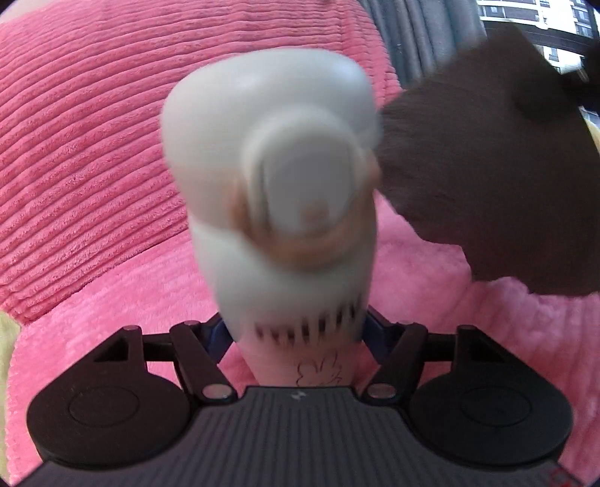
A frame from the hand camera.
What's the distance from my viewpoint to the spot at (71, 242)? 11.1 inches
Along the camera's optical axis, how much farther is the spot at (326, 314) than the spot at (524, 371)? 1.5 inches
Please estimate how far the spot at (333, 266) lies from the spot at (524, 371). 2.7 inches
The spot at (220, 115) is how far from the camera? 2.4 inches
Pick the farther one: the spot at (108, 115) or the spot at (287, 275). the spot at (108, 115)
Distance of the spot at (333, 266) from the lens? 3.3 inches
